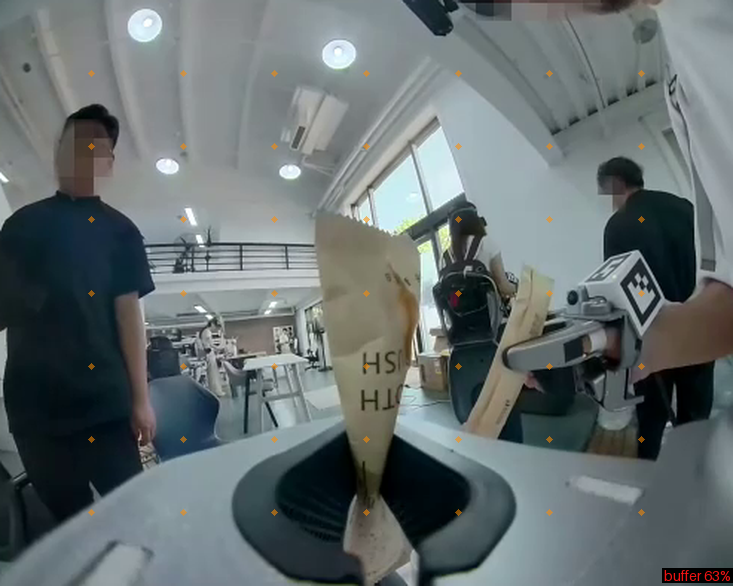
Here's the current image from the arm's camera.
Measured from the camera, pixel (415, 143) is 4.00 m away.
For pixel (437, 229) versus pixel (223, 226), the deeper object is pixel (223, 226).
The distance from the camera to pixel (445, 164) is 3.52 m.
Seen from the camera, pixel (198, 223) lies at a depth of 5.48 m.
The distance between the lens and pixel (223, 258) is 5.31 m.
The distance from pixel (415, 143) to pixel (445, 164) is 0.97 m.
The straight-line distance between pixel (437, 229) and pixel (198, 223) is 6.40 m.
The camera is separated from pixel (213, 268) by 5.31 m.
